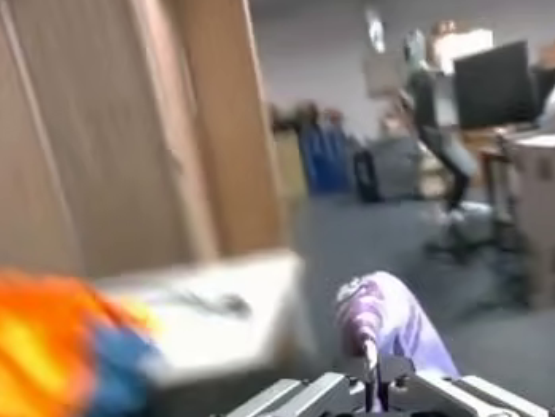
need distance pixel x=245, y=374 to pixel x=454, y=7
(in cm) They're about 699.1 centimeters apart.
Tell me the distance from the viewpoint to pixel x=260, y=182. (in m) Somewhere near 2.151 meters.
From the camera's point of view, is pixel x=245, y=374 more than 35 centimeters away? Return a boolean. true
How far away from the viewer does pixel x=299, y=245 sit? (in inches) I'd estimate 200.9 inches.
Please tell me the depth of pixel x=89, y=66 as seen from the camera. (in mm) Looks like 1958 millimeters.
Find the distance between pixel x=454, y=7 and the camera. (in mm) The depth is 6605 millimeters.
